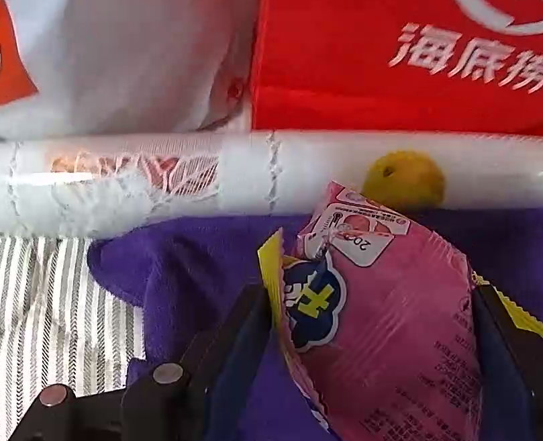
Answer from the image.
Of the spot at [262, 122] and the spot at [75, 342], which sits deeper in the scene?
(1) the spot at [75, 342]
(2) the spot at [262, 122]
2
How far into the scene is the spot at [29, 135], counting from the camera?
(1) 6.8 centimetres
(2) 25.7 centimetres
(3) 16.5 centimetres
(4) 10.6 centimetres
3
How distant is the spot at [75, 342] from the spot at [262, 122]?
(1) 7.2 centimetres
(2) 15.6 centimetres
2
Estimate depth: the spot at [388, 23].
(1) 23.4 centimetres
(2) 16.4 centimetres
2
What's the z-distance of the spot at [244, 133] from the camera?
(1) 10.2 centimetres
(2) 17.9 centimetres
2
Give me the depth of the spot at [483, 193].
(1) 40.3 centimetres
(2) 86.9 centimetres
(3) 18.7 centimetres
3
